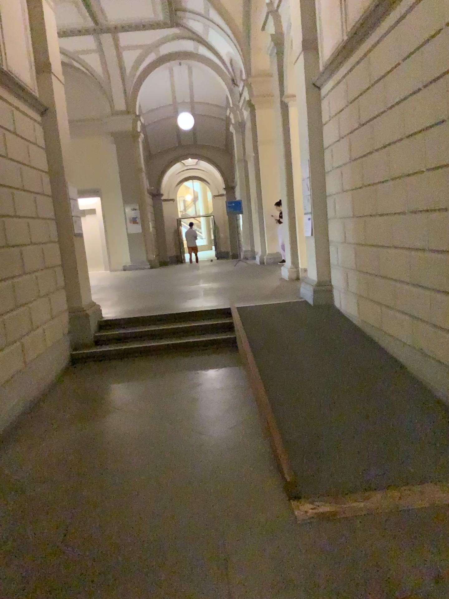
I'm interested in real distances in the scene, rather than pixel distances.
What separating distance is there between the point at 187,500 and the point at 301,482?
2.11 ft

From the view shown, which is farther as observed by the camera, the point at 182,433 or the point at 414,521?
the point at 182,433

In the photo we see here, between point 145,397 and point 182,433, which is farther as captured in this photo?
point 145,397

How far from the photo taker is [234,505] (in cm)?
266

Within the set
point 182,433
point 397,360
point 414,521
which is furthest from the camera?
point 397,360

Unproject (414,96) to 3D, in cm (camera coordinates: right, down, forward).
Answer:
(135, -144, 356)

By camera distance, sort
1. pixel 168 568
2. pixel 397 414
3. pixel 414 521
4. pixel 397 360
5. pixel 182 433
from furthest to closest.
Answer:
1. pixel 397 360
2. pixel 182 433
3. pixel 397 414
4. pixel 414 521
5. pixel 168 568

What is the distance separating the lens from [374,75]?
4.30 metres

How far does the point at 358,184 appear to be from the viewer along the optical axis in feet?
16.2

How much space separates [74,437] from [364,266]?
3.13 meters

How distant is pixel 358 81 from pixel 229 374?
10.1ft

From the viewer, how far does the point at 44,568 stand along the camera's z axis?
7.55 feet

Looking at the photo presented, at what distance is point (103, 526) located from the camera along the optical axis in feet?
8.44

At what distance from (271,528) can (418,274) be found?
2.26 meters

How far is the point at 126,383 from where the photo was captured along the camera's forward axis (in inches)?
196

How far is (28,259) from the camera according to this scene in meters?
4.83

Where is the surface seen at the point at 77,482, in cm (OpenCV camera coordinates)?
(-91, 114, 307)

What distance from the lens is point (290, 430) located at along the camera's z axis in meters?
3.34

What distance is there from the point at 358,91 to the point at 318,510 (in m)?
3.88

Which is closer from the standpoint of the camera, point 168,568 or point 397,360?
point 168,568

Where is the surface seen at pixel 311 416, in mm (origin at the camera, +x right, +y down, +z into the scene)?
(604, 838, 3512)

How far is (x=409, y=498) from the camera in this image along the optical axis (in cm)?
256

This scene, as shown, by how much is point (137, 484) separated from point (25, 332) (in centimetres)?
230
